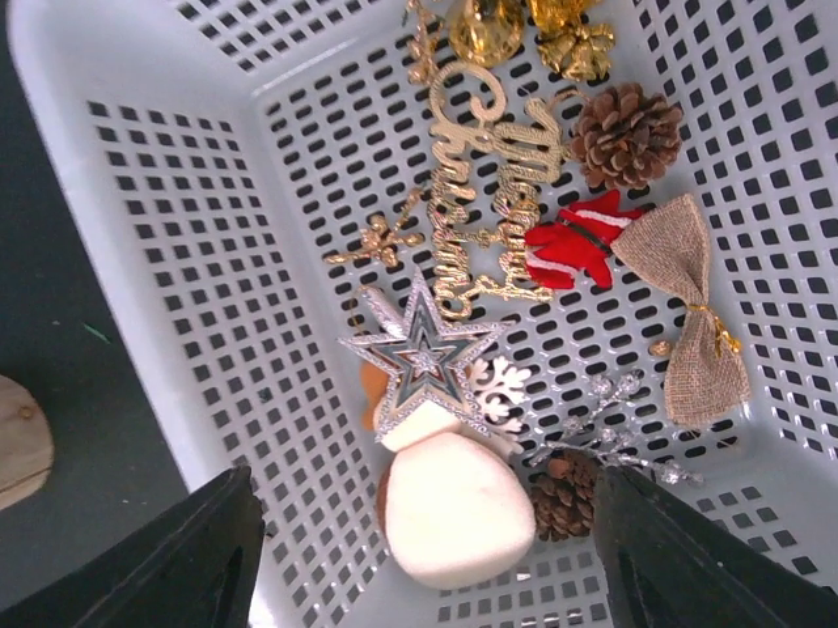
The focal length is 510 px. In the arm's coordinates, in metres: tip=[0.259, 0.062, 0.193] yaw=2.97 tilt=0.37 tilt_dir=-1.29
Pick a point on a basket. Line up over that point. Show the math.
Basket: pixel (228, 138)
Going straight down, the gripper lands at: (483, 342)
Error right in the picture ≈ -0.131 m
Error up in the picture ≈ 0.105 m
Picture right, in the arm's axes = (cos(yaw), sin(yaw)) = (cos(2.97), sin(2.97)) = (-0.985, 0.171)
Picture up, in the arm's axes = (-sin(yaw), cos(yaw)) = (-0.171, -0.985)
Move = error right × picture right + error up × picture up = -0.131 × (-0.985, 0.171) + 0.105 × (-0.171, -0.985) = (0.111, -0.126) m
Goal = tip + move = (0.259, 0.062) + (0.111, -0.126) = (0.370, -0.064) m
Length of the move = √(0.111² + (-0.126)²) = 0.168 m
Already lined up (within 0.02 m)? 0.168 ≥ 0.02, so no
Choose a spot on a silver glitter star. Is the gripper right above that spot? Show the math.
Silver glitter star: pixel (426, 352)
Going straight down, the gripper lands at: (483, 342)
Error right in the picture ≈ -0.028 m
Error up in the picture ≈ -0.006 m
Picture right, in the arm's axes = (cos(yaw), sin(yaw)) = (cos(2.97), sin(2.97)) = (-0.985, 0.171)
Picture up, in the arm's axes = (-sin(yaw), cos(yaw)) = (-0.171, -0.985)
Move = error right × picture right + error up × picture up = -0.028 × (-0.985, 0.171) + (-0.006) × (-0.171, -0.985) = (0.029, 0.001) m
Goal = tip + move = (0.259, 0.062) + (0.029, 0.001) = (0.288, 0.063) m
Length of the move = √(0.029² + 0.001²) = 0.029 m
Lined up (within 0.02 m)? 0.029 ≥ 0.02, so no
